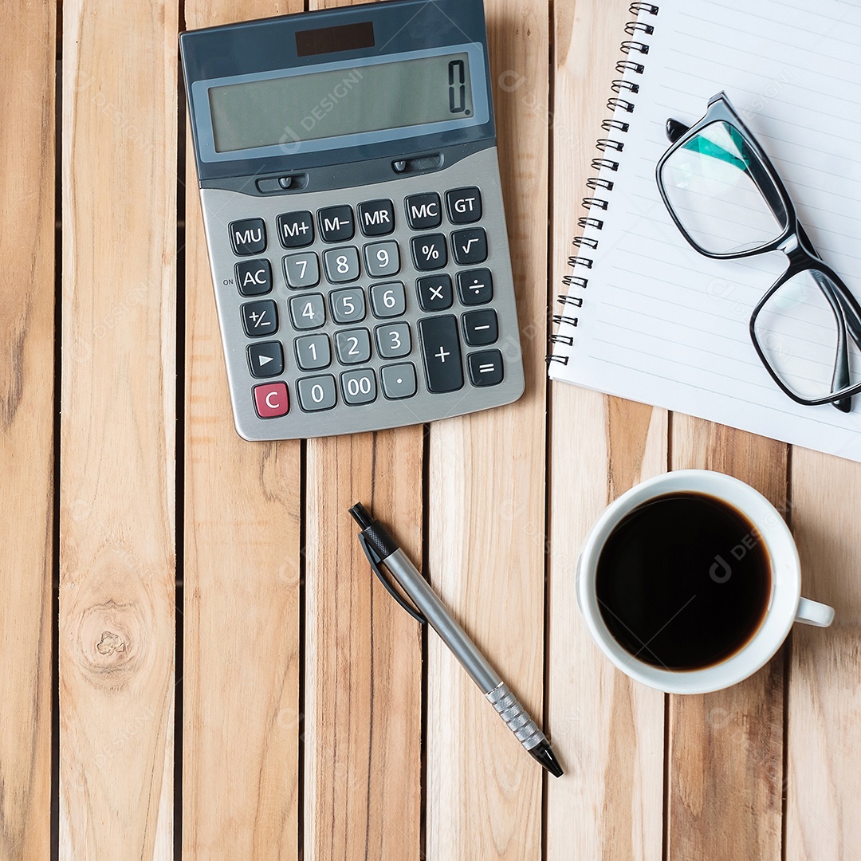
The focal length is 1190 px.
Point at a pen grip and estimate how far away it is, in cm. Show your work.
Location: (515, 717)
Endpoints: (493, 688), (537, 745)
Size in pixels = √((537 - 493)² + (745 - 688)²) = 72 px
Physical size ≈ 3.0 cm
Depth = focal length · physical size / size in pixels = 1190 · 3.0 / 72 = 49.6 cm
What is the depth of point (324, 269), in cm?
49.7
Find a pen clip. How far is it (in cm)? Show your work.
Location: (387, 582)
Endpoints: (359, 533), (422, 624)
Size in pixels = √((422 - 359)² + (624 - 533)²) = 111 px
Physical size ≈ 4.7 cm
Depth = focal length · physical size / size in pixels = 1190 · 4.7 / 111 = 50.4 cm
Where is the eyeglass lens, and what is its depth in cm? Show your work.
Location: (722, 193)
Endpoints: (689, 139), (756, 248)
Size in pixels = √((756 - 689)² + (248 - 139)²) = 128 px
Physical size ≈ 5.4 cm
Depth = focal length · physical size / size in pixels = 1190 · 5.4 / 128 = 50.2 cm
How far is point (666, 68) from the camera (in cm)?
50.5
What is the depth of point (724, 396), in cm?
50.4
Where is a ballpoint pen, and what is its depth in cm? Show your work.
Location: (450, 634)
Endpoints: (350, 509), (561, 773)
Size in pixels = √((561 - 350)² + (773 - 509)²) = 338 px
Physical size ≈ 14.1 cm
Depth = focal length · physical size / size in pixels = 1190 · 14.1 / 338 = 49.6 cm
